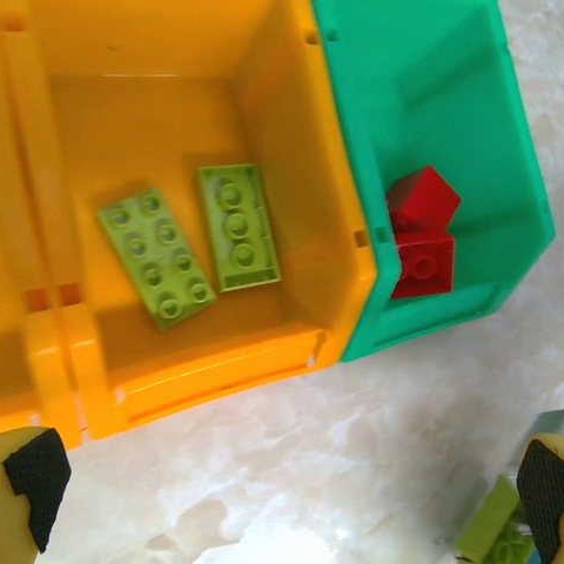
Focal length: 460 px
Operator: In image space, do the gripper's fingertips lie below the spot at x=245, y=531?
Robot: Nope
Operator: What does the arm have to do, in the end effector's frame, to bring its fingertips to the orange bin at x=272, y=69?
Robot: Left: 9 mm, up: 68 mm, forward: 171 mm
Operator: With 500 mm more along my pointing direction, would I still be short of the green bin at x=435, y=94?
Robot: Nope
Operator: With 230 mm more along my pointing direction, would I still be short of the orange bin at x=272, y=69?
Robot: Nope
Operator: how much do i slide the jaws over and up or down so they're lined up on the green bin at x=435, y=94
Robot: Right: 91 mm, up: 53 mm
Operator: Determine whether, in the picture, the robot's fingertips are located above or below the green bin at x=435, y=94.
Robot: Below
